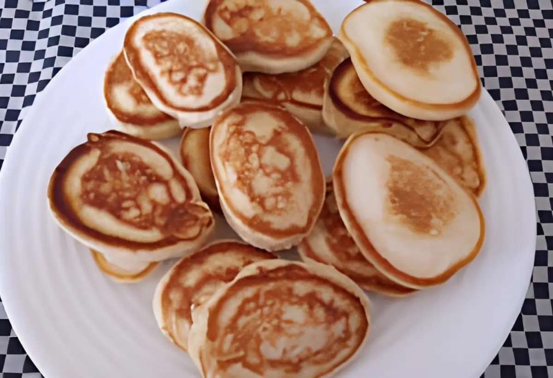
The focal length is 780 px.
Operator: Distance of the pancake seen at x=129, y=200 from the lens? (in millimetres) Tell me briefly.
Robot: 356 mm, roughly.
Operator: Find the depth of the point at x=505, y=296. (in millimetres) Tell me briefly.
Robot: I'd say 366 mm.
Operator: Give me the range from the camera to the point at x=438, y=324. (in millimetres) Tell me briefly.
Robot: Roughly 361 mm from the viewpoint.
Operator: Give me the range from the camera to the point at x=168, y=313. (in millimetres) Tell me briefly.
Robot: 349 mm, roughly.
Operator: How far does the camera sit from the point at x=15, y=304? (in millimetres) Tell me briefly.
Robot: That's 350 mm.
